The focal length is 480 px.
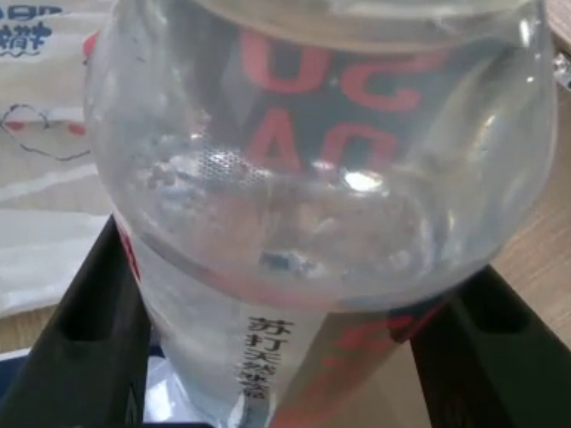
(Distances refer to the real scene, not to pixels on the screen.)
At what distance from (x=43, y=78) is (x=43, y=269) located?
0.160 metres

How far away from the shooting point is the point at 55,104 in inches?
12.64

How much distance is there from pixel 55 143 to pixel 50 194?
44 mm

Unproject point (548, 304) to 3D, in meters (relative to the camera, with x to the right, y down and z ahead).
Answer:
(0.212, 0.074, 0.419)

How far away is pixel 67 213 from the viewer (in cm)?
28.9

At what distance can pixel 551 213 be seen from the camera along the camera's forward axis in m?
0.405

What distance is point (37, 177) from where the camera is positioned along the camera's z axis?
0.292m

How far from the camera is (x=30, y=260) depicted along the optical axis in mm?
219

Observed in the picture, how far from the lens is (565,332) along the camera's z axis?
409 mm

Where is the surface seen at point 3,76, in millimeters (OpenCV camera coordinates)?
(-185, -91, 296)

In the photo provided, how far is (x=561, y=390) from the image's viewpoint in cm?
7.4

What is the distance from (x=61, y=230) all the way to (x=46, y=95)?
0.109 m

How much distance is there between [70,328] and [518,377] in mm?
70

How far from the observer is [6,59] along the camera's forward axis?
0.292 metres

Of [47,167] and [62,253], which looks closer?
[62,253]

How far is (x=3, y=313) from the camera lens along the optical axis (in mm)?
198

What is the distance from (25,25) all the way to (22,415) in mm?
290

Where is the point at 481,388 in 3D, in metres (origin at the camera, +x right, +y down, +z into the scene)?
(0.029, 0.027, 0.077)
